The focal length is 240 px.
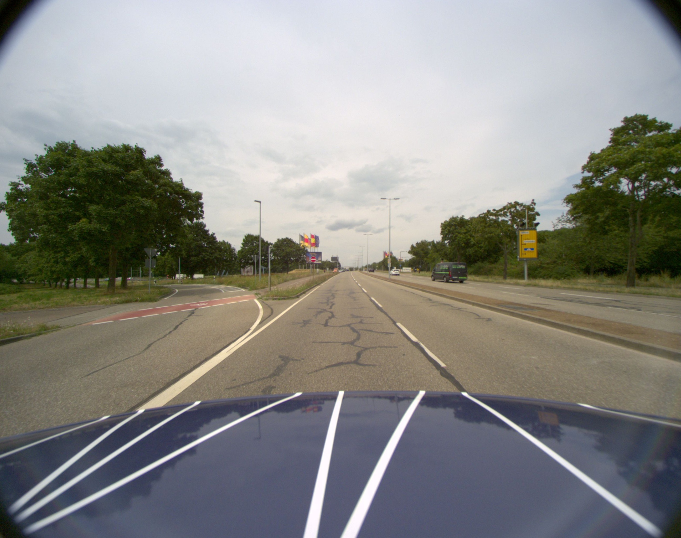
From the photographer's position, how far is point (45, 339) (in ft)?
22.7

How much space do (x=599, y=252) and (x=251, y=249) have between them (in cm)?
7593

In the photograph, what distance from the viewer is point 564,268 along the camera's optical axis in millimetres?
27209

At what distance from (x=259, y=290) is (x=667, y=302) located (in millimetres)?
25363

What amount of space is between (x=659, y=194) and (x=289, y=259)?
7401cm

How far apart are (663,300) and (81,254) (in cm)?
4449

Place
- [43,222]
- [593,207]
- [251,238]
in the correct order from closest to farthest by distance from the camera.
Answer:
[43,222] < [593,207] < [251,238]

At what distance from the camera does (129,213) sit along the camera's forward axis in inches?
603

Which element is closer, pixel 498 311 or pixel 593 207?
pixel 498 311

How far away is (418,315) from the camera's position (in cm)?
893

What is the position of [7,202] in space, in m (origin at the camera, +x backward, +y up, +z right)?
(-14.82, 4.29, -20.74)

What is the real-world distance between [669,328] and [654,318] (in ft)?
6.79

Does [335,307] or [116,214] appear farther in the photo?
[116,214]

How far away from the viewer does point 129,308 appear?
12.8 m

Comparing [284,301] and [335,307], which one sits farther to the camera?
[284,301]

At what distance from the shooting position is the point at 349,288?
21.9 m

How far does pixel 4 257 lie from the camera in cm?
6334

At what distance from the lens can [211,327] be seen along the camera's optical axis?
24.4 feet

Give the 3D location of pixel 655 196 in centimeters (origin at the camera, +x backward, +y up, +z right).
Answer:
(-1389, 439, 1822)

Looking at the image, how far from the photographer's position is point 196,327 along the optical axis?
7524 millimetres

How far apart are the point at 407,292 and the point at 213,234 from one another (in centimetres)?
5922

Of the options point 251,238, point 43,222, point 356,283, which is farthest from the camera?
point 251,238

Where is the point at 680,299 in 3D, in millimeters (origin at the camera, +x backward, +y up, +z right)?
(-12276, -1418, 17386)
